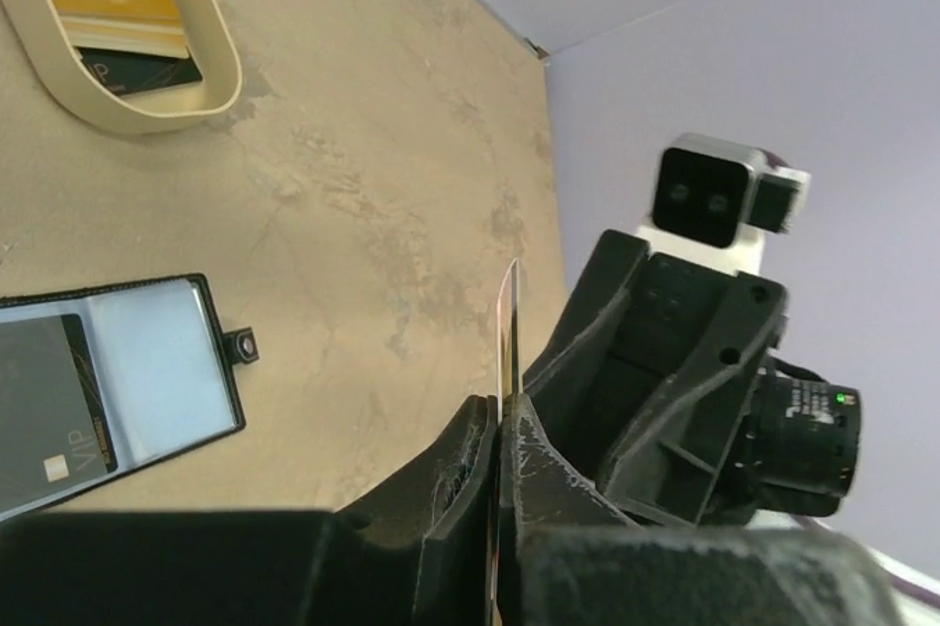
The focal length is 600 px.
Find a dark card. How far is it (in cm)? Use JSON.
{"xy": [21, 363], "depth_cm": 28.3}
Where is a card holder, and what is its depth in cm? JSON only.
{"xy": [86, 381], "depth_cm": 30.6}
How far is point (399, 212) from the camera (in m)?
0.56
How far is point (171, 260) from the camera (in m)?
0.36
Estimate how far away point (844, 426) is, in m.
0.28
